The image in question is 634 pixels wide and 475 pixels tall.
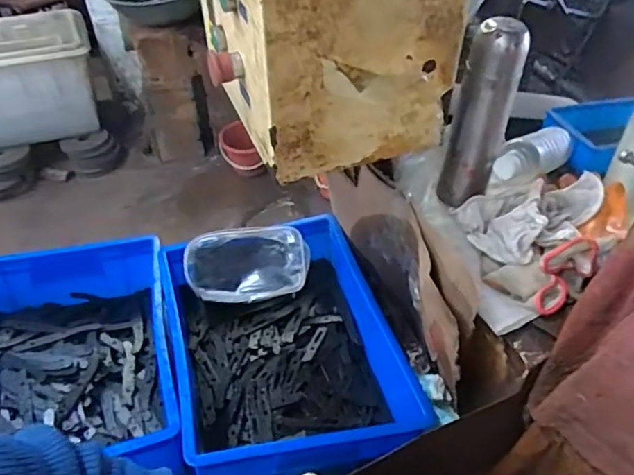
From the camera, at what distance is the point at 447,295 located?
590mm

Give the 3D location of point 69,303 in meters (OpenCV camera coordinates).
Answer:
(-0.427, 0.114, 0.936)

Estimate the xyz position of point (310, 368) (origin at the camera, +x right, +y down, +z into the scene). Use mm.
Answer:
(-10, 198, 811)

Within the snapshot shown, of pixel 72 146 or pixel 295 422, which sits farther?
pixel 72 146

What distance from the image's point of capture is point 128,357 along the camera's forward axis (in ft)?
2.73

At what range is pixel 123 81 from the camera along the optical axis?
2.61 metres

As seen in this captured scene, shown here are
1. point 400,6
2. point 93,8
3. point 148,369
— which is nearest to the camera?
point 400,6

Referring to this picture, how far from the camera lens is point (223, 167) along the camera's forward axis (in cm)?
235.4

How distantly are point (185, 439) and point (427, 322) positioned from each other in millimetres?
306

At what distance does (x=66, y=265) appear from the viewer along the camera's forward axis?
885 mm

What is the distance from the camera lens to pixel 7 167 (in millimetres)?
2233

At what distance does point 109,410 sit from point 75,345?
0.436 ft

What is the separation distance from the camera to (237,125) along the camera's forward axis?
226.2 cm

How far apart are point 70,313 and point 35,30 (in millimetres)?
1758

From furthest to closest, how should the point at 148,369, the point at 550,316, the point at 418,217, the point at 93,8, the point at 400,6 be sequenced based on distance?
1. the point at 93,8
2. the point at 148,369
3. the point at 418,217
4. the point at 550,316
5. the point at 400,6

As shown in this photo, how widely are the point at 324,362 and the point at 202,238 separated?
27.7cm

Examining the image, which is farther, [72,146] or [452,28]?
[72,146]

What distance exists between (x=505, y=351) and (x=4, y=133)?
217.7 centimetres

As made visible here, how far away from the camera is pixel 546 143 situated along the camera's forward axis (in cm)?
79.1

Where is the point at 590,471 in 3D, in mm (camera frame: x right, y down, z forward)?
(237, 202, 457)

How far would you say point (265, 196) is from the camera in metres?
2.36

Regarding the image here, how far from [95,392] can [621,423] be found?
660 mm

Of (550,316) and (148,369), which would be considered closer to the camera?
(550,316)
